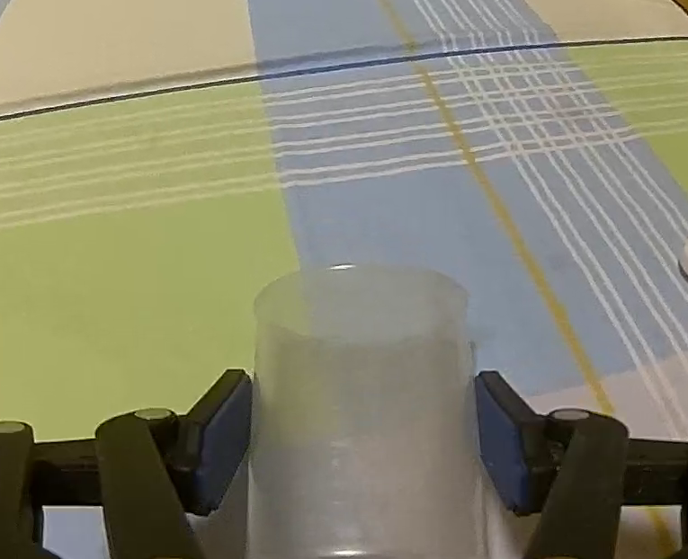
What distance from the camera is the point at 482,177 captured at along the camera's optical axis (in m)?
0.236

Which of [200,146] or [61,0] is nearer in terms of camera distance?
[200,146]

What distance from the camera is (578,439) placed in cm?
9.5

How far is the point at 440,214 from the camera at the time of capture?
224 millimetres

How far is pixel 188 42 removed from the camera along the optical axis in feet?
0.984

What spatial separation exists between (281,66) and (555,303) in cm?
16.3

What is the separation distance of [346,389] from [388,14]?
0.774 feet

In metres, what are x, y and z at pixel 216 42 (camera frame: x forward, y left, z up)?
(0.300, 0.061, 0.111)

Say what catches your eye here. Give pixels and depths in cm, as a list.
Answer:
- translucent plastic cup (361, 414): 13.4 cm

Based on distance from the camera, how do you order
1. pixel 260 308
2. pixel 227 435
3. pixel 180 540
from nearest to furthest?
pixel 180 540 → pixel 227 435 → pixel 260 308

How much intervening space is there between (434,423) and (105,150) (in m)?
0.178

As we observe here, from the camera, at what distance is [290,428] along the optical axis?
0.446 feet

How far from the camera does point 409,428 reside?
0.437 feet

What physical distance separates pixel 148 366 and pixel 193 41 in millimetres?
180

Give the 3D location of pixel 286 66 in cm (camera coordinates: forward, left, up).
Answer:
(28.5, 2.6, 9.4)

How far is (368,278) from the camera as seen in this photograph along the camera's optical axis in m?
0.157

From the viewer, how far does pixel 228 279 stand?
0.206m

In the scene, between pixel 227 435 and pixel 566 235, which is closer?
pixel 227 435
